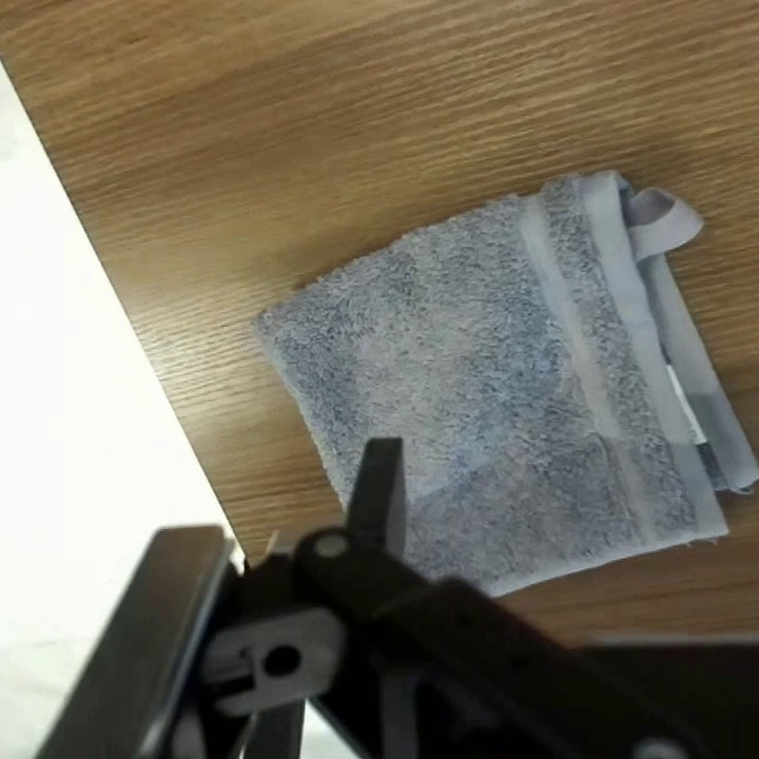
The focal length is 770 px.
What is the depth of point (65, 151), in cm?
34.9
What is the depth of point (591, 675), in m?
0.08
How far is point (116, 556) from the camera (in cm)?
148.9
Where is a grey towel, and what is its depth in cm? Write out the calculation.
Pixel: (492, 344)
Endpoints: (317, 442), (700, 341)
Apparent span = sqrt((700 - 317)^2 + (442 - 341)^2) = 396 px
True span ≈ 17.6 cm
Depth = focal length * true span / apparent span = 770 * 17.6 / 396 = 34.2 cm
